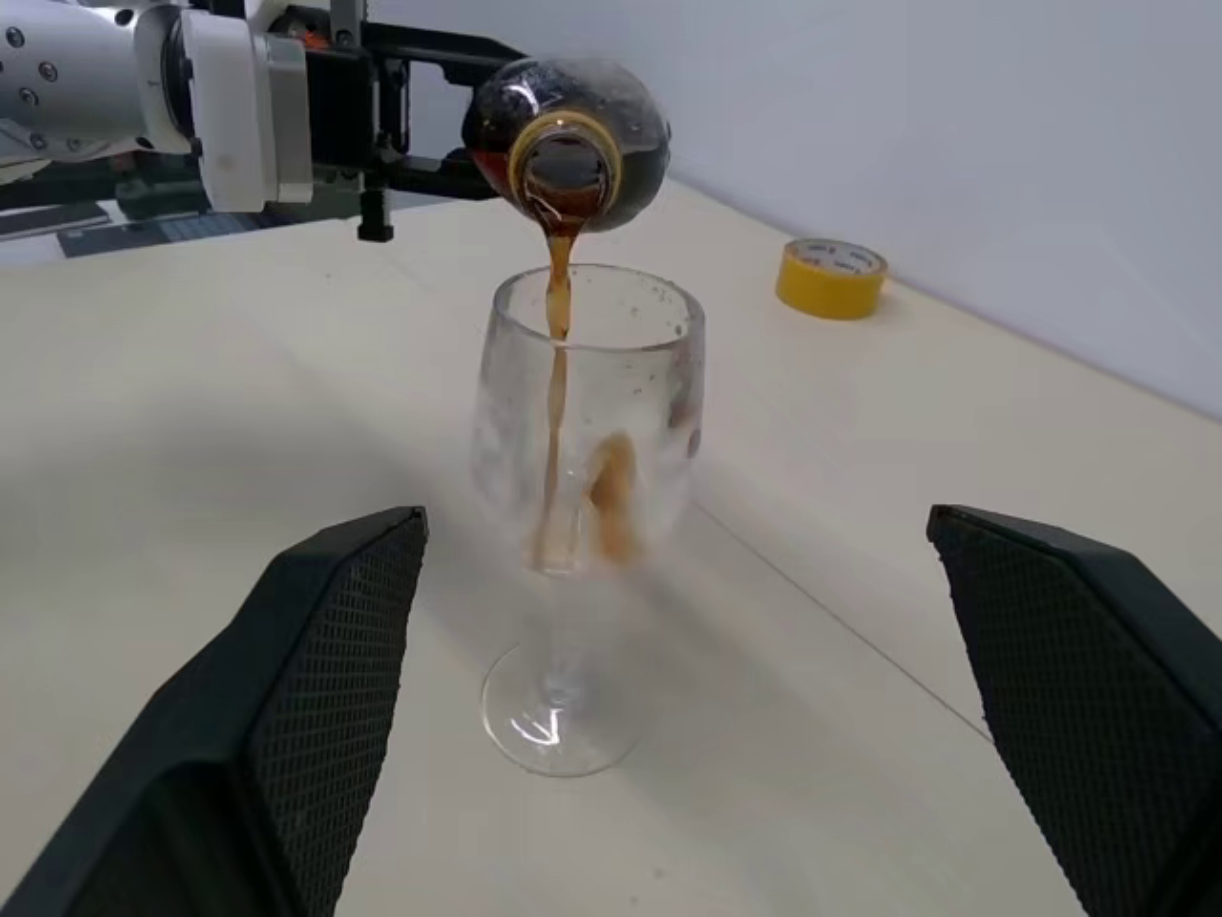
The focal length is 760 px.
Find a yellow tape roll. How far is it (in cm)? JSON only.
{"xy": [831, 277], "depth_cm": 59.4}
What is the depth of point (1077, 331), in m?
0.591
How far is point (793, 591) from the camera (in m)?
0.369
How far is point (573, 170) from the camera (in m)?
0.202
